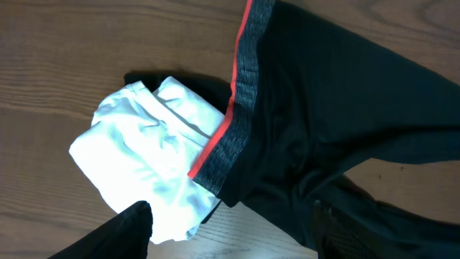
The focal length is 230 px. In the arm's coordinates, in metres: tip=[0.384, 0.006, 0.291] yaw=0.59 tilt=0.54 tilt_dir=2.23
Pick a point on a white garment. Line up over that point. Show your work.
White garment: pixel (136, 152)
Going straight down, the gripper lands at: (237, 167)
Gap right in the image ≈ -0.141 m
Gap up in the image ≈ 0.020 m
Image right, in the arm's axes = (cos(yaw), sin(yaw)) = (cos(0.59), sin(0.59)) = (0.831, 0.556)
Image up, in the arm's axes = (-sin(yaw), cos(yaw)) = (-0.556, 0.831)
Move = gap right * image right + gap up * image up = -0.141 * (0.831, 0.556) + 0.020 * (-0.556, 0.831) = (-0.128, -0.062) m
Target = tip + move = (0.384, 0.006) + (-0.128, -0.062) = (0.256, -0.056) m
Length of the move = sqrt((-0.128)^2 + (-0.062)^2) = 0.142 m
Lined up to begin with (within 0.02 m)? 0.142 >= 0.02, so no
